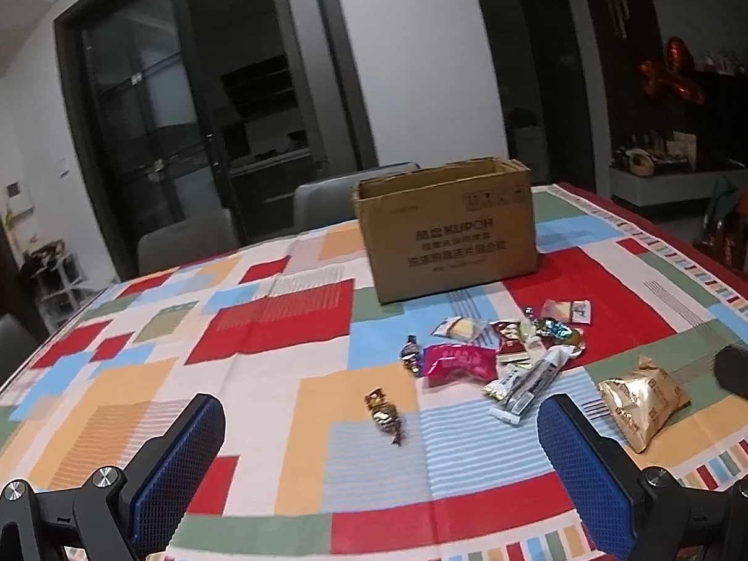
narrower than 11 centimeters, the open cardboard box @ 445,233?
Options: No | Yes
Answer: No
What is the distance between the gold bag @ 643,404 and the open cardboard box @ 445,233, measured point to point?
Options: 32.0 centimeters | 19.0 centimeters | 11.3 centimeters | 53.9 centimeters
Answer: 32.0 centimeters
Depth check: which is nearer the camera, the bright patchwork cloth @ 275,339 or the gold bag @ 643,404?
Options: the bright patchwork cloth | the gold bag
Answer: the gold bag
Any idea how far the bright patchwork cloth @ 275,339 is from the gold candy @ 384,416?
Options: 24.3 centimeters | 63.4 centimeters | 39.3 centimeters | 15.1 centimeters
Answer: 24.3 centimeters
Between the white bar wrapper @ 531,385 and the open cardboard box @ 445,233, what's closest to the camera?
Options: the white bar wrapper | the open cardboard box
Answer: the white bar wrapper
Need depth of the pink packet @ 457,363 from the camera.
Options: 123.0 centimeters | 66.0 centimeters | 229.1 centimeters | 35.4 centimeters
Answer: 35.4 centimeters
